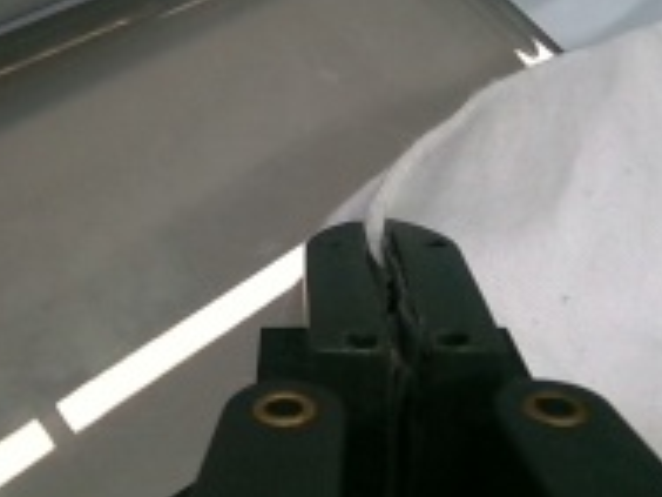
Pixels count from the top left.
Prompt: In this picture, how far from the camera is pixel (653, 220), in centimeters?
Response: 17 centimeters.

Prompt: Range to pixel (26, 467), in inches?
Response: 5 inches.

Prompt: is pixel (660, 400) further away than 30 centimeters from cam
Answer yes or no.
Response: No.

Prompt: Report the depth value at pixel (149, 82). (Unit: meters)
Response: 0.17 meters.

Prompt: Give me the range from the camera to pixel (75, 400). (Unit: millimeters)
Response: 131 millimeters.

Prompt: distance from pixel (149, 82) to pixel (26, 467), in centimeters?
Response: 9 centimeters.

